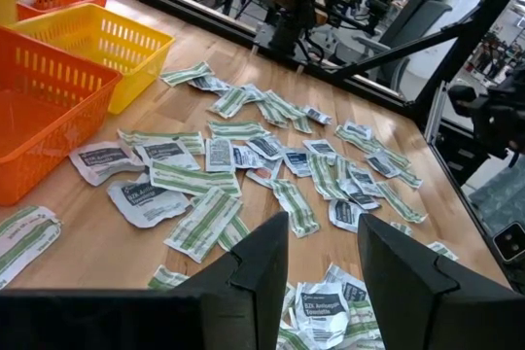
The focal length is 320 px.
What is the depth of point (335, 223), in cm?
35.7
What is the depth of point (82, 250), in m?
0.224
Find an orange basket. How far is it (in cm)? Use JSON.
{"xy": [47, 87], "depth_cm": 30.9}
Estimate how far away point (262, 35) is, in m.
0.719
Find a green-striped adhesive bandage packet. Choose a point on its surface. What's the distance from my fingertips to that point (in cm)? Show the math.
Where the fingertips would meet: at (325, 232), depth ≈ 11.0 cm
Green-striped adhesive bandage packet: at (195, 232), depth ≈ 27.3 cm
Forward = object depth - fingertip depth = 27.3 - 11.0 = 16.3 cm
Right of the fingertips ≈ -9.8 cm
Down from the fingertips ≈ 2.9 cm
Total distance = sqrt(forward^2 + right^2 + down^2) = sqrt(16.3^2 + (-9.8)^2 + 2.9^2) = 19.2 cm
